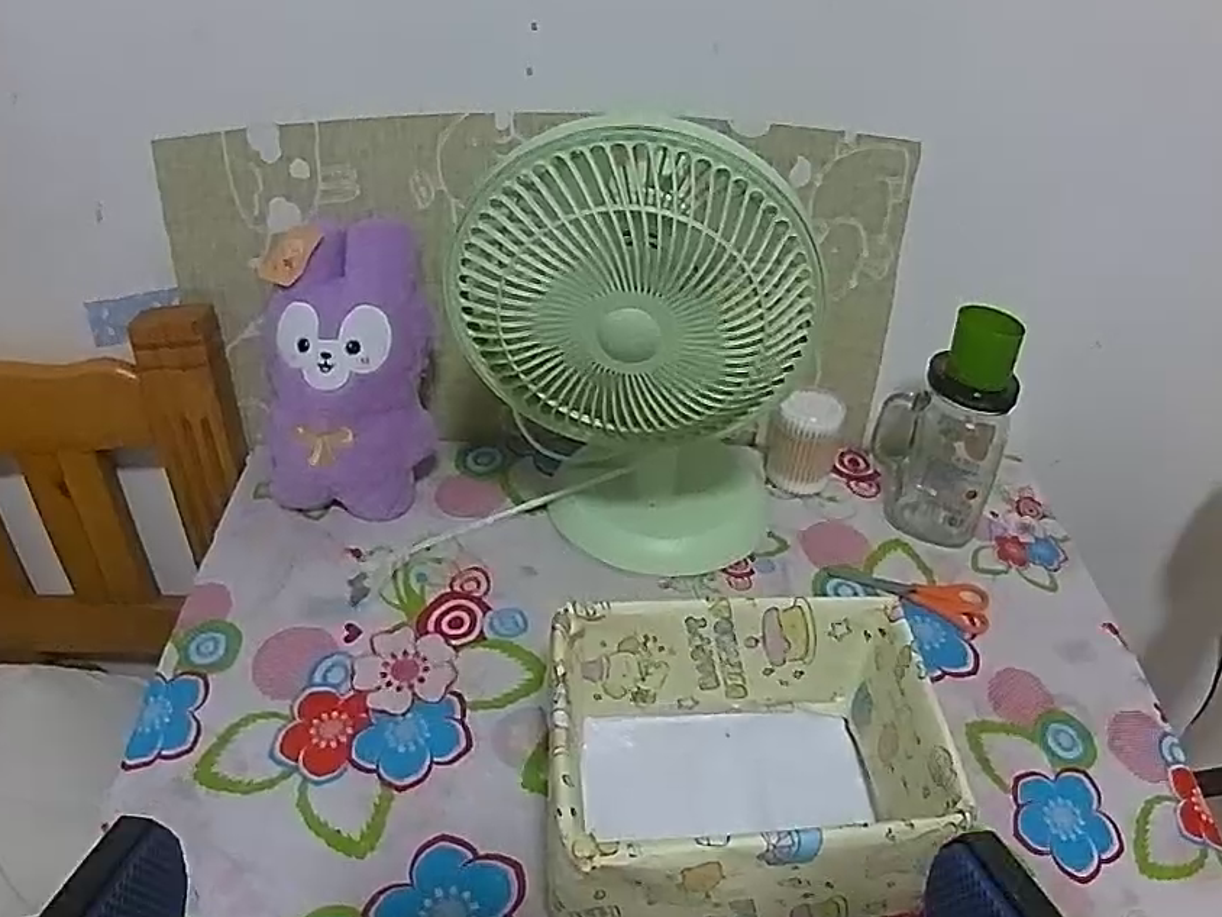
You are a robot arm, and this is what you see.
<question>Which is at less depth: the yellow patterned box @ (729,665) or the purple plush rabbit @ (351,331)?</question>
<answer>The yellow patterned box</answer>
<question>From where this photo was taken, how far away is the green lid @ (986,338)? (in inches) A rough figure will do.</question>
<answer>22 inches</answer>
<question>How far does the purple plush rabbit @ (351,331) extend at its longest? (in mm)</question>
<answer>220 millimetres</answer>
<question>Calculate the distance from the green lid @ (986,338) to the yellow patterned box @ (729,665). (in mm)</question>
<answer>301 millimetres</answer>
